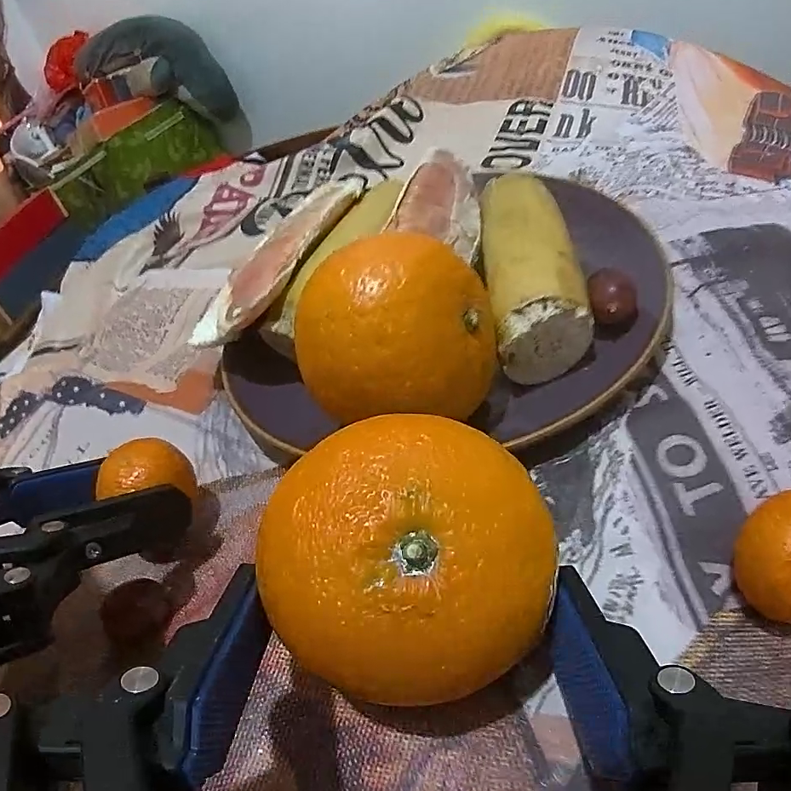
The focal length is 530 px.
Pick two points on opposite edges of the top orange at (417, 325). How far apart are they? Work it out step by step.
True span ~ 5.8 cm
Edge pixels: (295, 330), (493, 323)
Apparent span = sqrt((493 - 295)**2 + (330 - 323)**2) = 198 px
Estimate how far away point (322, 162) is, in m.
0.411
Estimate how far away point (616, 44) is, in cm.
42.4
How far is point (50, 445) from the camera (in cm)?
22.6
